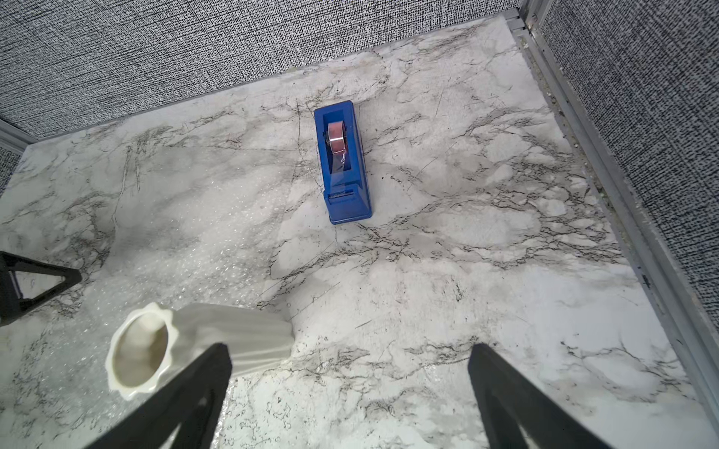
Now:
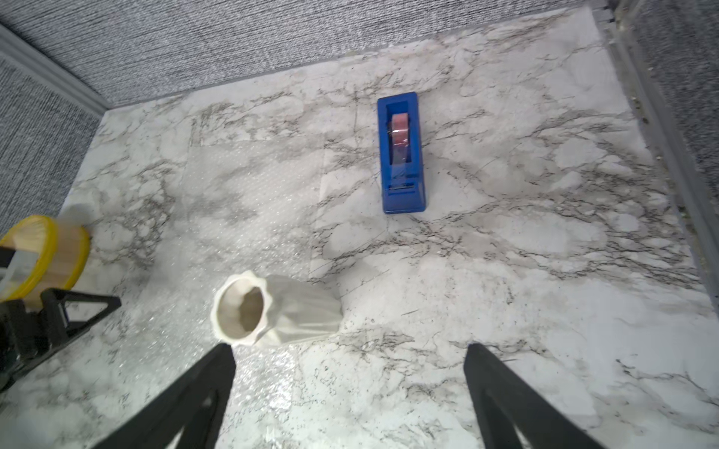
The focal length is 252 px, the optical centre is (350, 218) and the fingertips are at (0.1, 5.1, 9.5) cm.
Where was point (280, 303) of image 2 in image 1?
[193, 336]
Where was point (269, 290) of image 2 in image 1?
[175, 322]
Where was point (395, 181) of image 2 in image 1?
[335, 189]
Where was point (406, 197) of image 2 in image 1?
[348, 204]
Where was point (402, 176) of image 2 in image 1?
[342, 184]
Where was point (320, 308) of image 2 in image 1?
[266, 333]
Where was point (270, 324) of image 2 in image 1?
[180, 362]
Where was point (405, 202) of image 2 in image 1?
[348, 210]
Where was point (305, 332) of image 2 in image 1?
[247, 363]
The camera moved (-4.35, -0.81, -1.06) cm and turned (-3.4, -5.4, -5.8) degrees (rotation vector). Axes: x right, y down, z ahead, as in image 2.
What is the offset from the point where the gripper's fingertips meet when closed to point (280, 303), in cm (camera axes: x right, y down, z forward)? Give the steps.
Match in image 1: (193, 336)
Lens distortion: small
Without the rotation = (193, 336) rotated by (3.4, 5.4, 5.8) degrees = (218, 299)
Disparity in x = 218 - 280 = -62 px
Pixels from centre = 218 - 350 = -132 px
Depth = (focal length × move right - pixels from centre × move ahead) / disparity = (252 × (-4.35) - (-132) × (-1.06)) / (-62) = (-1096.2 - 139.92) / (-62) = -1236.12 / (-62) = 19.9 cm
Right of the camera ≈ -5.6 cm
Down from the camera ≈ 6.3 cm
Offset = (right, down, depth) - fingertips = (-5.6, 6.3, 19.9) - (0.1, 5.1, 9.5) = (-5.7, 1.2, 10.4) cm
If I closed now, would that point be between the fingertips? no
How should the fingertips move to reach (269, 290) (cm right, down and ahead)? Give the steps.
Match in image 1: (175, 322)
Lens distortion: small
Without the rotation = (175, 322) rotated by (3.4, 5.4, 5.8) degrees = (203, 284)
Disparity in x = 203 - 269 = -66 px
Pixels from centre = 203 - 350 = -147 px
Depth = (focal length × move right - pixels from centre × move ahead) / disparity = (252 × (-4.35) - (-147) × (-1.06)) / (-66) = (-1096.2 - 155.82) / (-66) = -1252.02 / (-66) = 19.0 cm
Right of the camera ≈ -6.2 cm
Down from the camera ≈ 5.1 cm
Offset = (right, down, depth) - fingertips = (-6.2, 5.1, 19.0) - (0.1, 5.1, 9.5) = (-6.3, 0.0, 9.5) cm
If I closed now, would that point be between the fingertips? no
